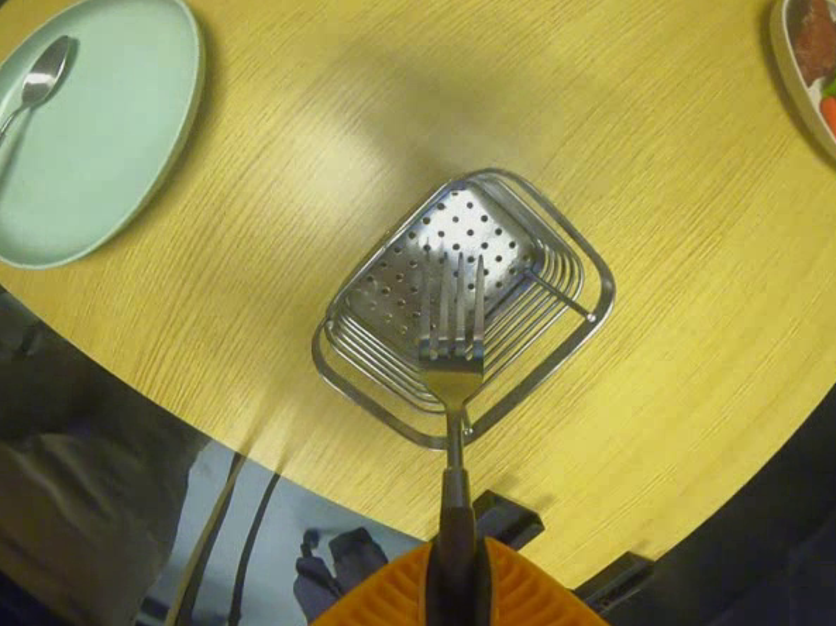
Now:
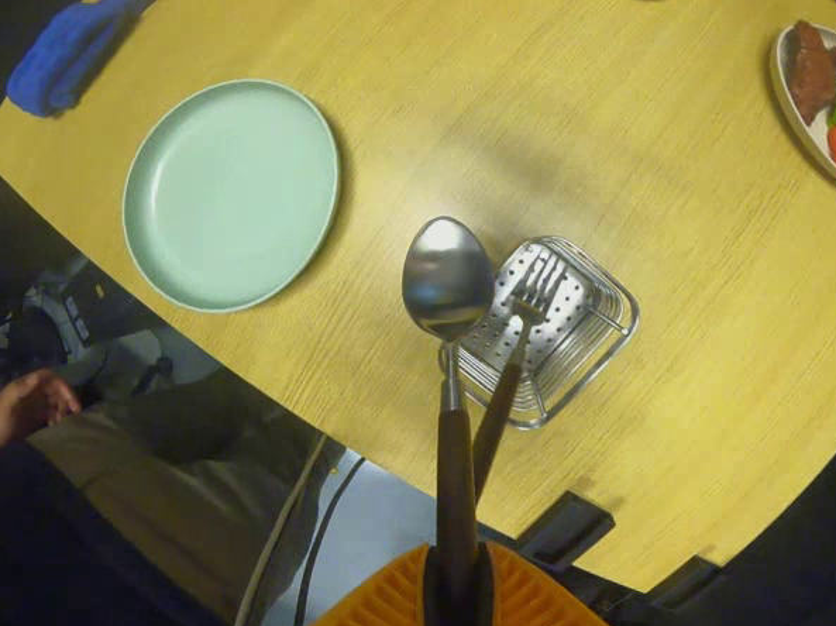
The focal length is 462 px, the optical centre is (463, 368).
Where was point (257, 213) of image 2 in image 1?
[102, 146]
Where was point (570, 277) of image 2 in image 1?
[504, 230]
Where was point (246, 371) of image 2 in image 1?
[88, 345]
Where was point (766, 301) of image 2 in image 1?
[733, 276]
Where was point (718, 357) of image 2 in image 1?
[674, 338]
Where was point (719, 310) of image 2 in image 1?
[681, 284]
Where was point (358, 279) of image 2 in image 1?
[222, 224]
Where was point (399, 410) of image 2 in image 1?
[273, 395]
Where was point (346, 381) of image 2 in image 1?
[205, 365]
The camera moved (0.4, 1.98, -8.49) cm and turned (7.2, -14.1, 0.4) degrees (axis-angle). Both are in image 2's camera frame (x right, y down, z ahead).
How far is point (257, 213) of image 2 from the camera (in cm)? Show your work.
Match in image 1: (102, 146)
Lens distortion: too large to triangulate
Depth ~ 31.7 cm
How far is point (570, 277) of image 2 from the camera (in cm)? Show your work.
Match in image 1: (504, 230)
Lens distortion: too large to triangulate
Depth ~ 31.9 cm
